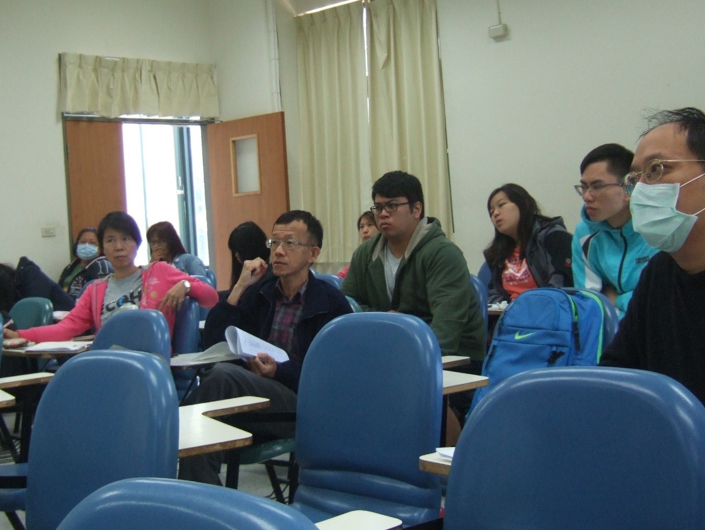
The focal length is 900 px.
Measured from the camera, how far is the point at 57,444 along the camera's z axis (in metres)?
2.03

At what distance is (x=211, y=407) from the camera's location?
264 centimetres

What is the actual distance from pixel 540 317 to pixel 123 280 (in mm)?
2317

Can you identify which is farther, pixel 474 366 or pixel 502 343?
pixel 474 366

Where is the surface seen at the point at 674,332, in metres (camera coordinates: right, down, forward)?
(0.62, 0.13, 1.76)

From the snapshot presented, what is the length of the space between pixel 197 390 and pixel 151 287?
1.23 meters

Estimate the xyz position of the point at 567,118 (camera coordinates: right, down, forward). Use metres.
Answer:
(1.51, -1.04, 6.35)

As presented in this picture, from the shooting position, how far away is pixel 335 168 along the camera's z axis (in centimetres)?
783

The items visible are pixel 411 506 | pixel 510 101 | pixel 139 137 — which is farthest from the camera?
pixel 139 137

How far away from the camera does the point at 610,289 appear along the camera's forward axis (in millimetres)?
3293

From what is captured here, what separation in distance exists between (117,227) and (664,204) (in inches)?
121

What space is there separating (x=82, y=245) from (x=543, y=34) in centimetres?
393

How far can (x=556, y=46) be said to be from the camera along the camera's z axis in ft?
20.9

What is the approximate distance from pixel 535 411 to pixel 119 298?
3213 mm

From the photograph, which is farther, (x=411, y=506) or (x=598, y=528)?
(x=411, y=506)

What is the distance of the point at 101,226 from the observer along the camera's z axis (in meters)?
4.42

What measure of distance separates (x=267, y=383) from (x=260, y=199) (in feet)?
16.9

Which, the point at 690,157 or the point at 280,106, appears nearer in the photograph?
the point at 690,157

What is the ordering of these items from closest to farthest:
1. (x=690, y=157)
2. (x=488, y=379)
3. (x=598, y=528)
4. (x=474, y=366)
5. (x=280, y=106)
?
(x=598, y=528)
(x=690, y=157)
(x=488, y=379)
(x=474, y=366)
(x=280, y=106)

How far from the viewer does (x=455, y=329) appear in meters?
3.34

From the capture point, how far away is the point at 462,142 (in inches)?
275

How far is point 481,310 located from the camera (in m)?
3.71

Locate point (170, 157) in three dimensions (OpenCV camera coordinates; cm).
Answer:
(-198, -116, 966)
